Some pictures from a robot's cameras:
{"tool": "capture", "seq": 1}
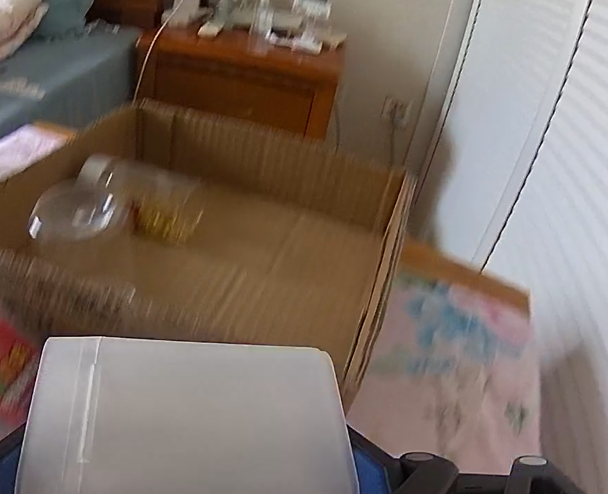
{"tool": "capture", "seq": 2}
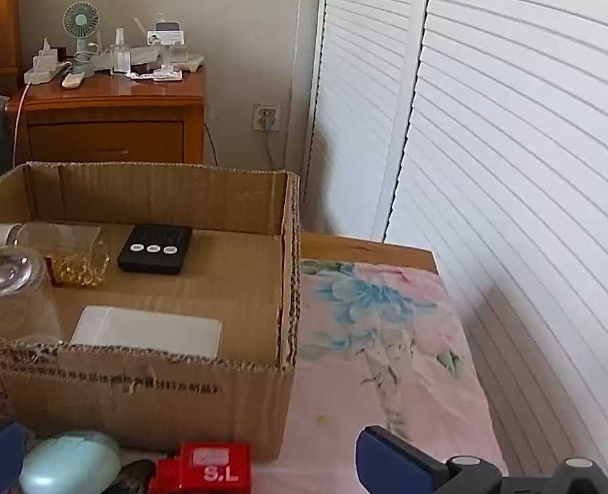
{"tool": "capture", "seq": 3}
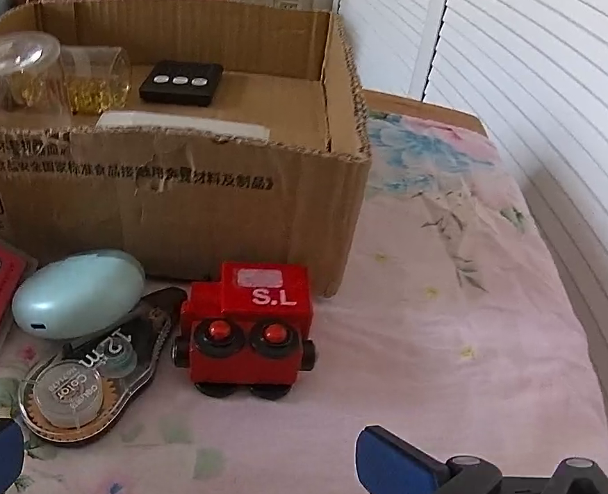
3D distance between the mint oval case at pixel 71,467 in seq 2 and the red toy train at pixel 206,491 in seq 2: 68 mm
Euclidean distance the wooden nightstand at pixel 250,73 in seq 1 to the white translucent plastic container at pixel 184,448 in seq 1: 1123 mm
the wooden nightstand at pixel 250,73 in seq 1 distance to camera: 1133 mm
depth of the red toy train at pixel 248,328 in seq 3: 190 mm
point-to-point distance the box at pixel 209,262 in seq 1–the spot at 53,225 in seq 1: 145 mm
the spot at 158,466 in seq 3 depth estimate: 166 mm
